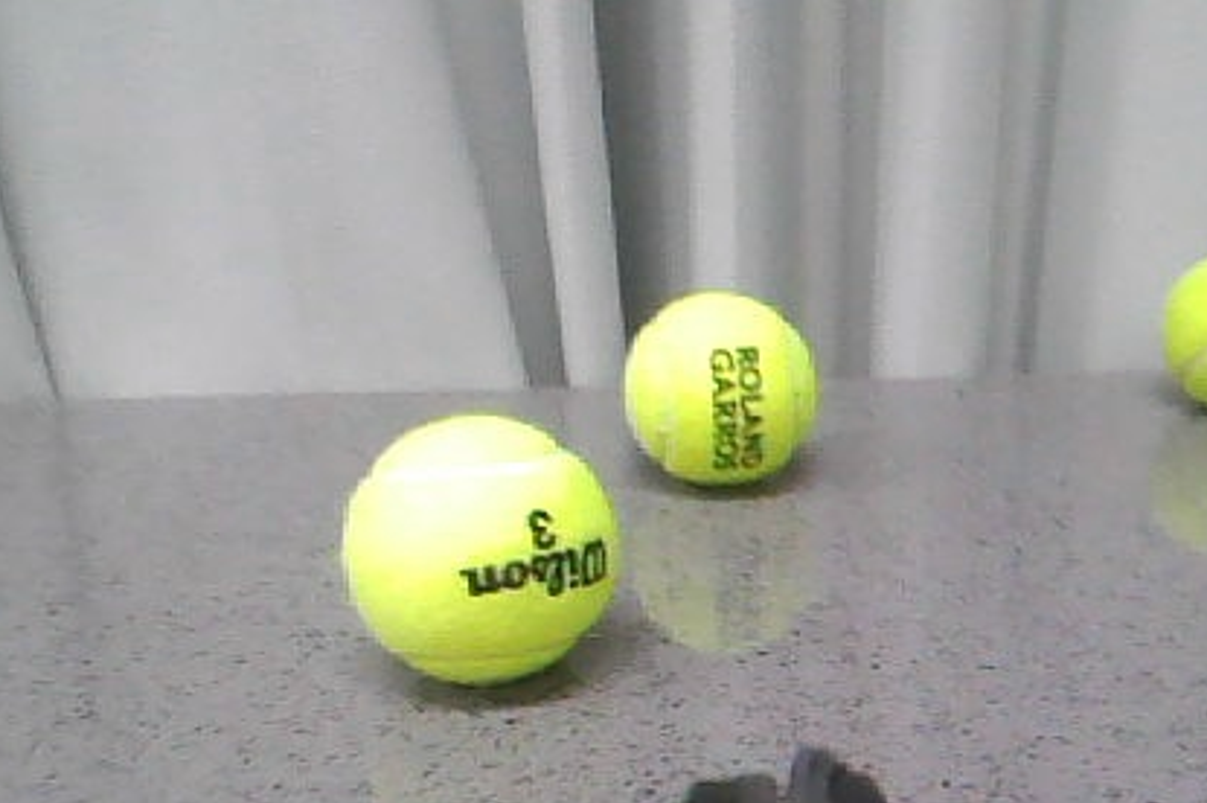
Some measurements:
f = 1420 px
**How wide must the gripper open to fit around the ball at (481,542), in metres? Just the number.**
0.064

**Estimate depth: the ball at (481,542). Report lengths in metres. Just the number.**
0.334

